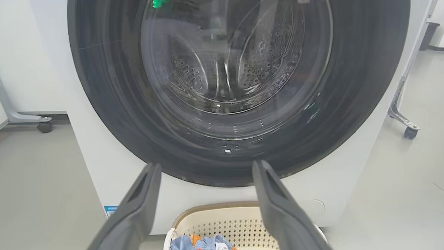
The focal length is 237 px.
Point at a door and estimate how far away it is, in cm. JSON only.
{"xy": [110, 77], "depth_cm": 36.0}
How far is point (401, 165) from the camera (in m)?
0.85
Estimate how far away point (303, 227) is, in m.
0.07
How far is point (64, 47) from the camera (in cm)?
34.8
